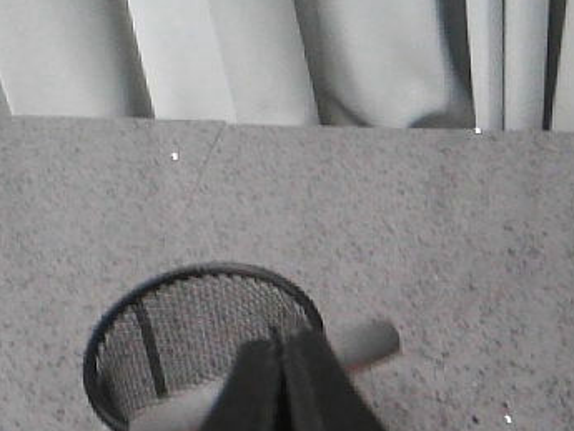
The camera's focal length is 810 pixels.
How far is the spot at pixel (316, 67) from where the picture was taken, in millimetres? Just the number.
623
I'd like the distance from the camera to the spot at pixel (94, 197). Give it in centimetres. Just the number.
54.6
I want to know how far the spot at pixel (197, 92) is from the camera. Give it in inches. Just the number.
24.3
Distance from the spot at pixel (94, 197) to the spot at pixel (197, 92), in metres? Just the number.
0.124
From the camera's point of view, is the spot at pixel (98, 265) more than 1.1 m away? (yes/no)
no
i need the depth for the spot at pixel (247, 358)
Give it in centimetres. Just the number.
10.5
